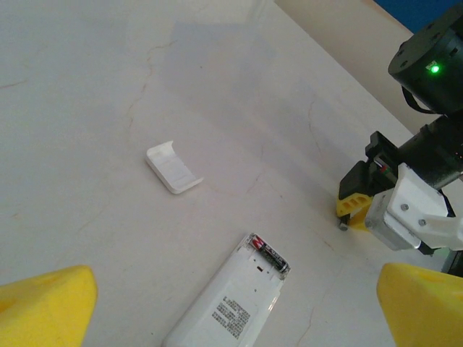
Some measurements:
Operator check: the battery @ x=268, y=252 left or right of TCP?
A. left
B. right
B. right
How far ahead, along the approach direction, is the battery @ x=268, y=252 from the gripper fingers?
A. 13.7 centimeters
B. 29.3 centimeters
A. 13.7 centimeters
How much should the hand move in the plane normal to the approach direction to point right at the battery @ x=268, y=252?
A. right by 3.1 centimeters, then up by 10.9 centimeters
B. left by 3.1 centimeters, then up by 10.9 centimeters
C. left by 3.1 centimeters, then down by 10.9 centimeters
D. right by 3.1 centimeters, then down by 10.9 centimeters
D. right by 3.1 centimeters, then down by 10.9 centimeters
